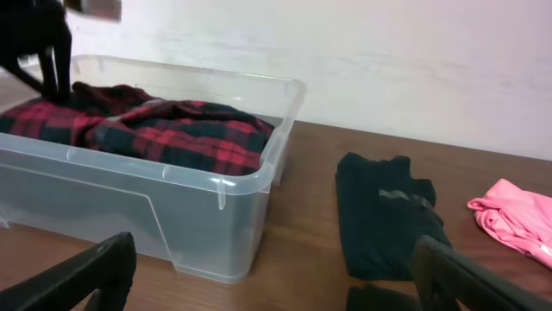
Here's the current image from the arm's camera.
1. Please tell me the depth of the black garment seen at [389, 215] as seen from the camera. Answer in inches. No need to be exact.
13 in
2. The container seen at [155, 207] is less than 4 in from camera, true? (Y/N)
N
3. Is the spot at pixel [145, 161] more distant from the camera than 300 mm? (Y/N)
N
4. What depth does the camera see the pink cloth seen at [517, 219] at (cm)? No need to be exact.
33 cm
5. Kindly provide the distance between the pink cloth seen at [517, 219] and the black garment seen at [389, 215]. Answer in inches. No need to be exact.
6 in
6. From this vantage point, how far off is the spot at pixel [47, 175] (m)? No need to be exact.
0.23 m
